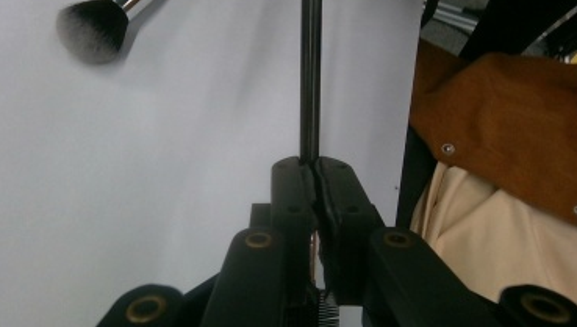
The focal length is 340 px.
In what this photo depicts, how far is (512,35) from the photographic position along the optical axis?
0.344 metres

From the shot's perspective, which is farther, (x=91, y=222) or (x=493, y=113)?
(x=493, y=113)

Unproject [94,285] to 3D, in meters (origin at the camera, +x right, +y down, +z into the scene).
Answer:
(-0.097, 0.061, 0.166)

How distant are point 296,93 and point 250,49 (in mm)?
45

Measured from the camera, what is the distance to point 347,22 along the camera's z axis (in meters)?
0.257

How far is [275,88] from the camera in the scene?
0.739 feet

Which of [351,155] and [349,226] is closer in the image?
[349,226]

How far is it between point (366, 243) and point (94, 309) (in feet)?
0.498

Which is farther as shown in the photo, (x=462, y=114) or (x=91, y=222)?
(x=462, y=114)

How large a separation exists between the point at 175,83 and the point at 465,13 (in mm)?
1419

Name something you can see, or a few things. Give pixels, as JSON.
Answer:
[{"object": "thin dark stick", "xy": [308, 63]}]

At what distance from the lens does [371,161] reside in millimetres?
218

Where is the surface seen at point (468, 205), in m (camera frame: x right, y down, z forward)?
(0.136, 0.032, 0.260)

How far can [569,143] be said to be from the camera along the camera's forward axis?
263mm

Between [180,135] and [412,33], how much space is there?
7.54 inches

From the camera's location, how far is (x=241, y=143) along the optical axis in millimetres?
207

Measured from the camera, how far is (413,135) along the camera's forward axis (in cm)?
29.3

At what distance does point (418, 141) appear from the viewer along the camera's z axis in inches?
11.53
